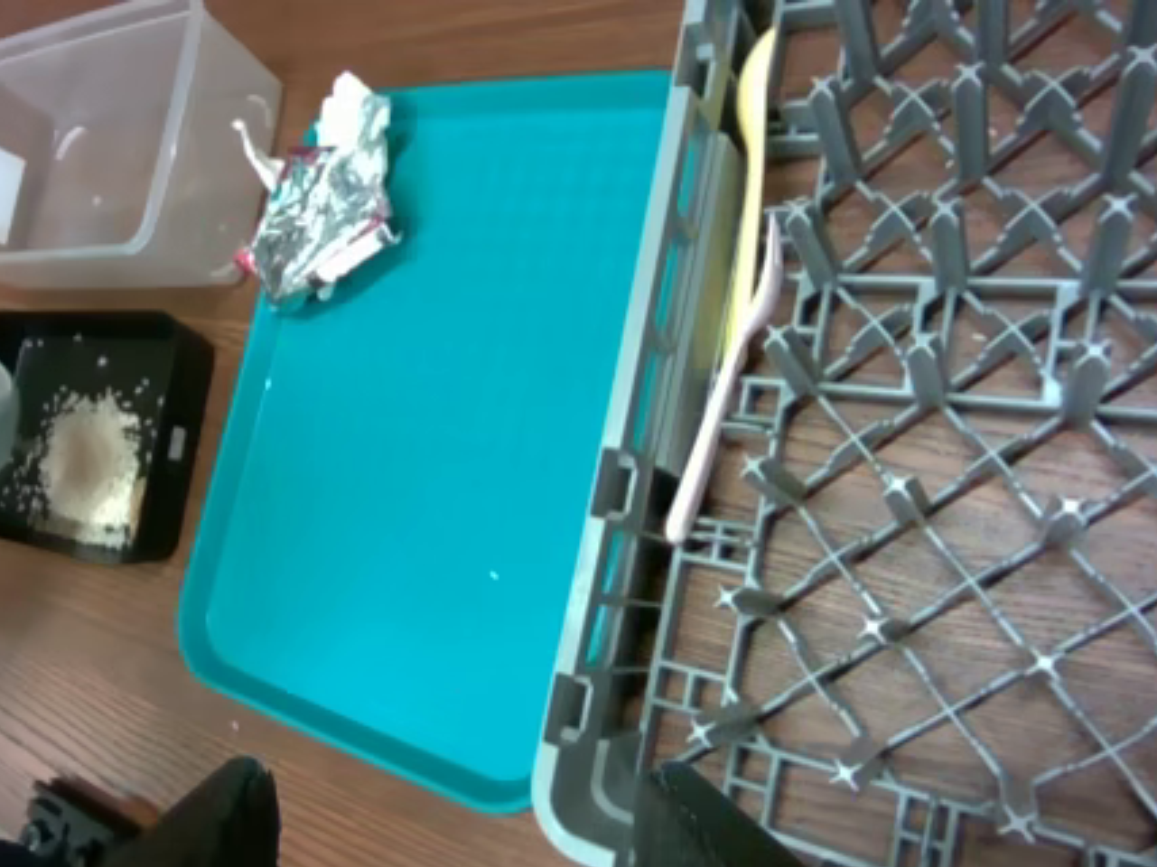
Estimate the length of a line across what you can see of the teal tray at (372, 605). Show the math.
Physical span ≈ 41.5 cm
Opposite edges: (345, 749), (478, 85)
Span in the image = √((478 - 345)² + (749 - 85)²) = 677 px
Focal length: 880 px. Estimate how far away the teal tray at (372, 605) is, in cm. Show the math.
Distance from the camera = focal length · physical span / span in the image = 880 · 41.5 / 677 = 53.9 cm
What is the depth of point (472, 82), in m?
0.547
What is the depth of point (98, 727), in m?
0.652
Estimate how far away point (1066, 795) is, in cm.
34.0
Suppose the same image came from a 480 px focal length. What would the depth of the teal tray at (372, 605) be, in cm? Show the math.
Distance from the camera = focal length · physical span / span in the image = 480 · 41.5 / 677 = 29.4 cm
